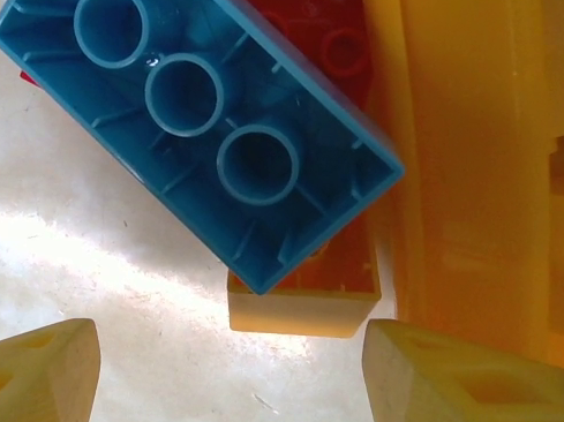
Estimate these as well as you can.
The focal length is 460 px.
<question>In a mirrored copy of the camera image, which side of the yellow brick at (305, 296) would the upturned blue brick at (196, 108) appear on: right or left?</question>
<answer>right</answer>
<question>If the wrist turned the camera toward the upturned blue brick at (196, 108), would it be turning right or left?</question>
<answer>left</answer>
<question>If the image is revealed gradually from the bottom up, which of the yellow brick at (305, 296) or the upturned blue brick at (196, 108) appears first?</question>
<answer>the yellow brick</answer>
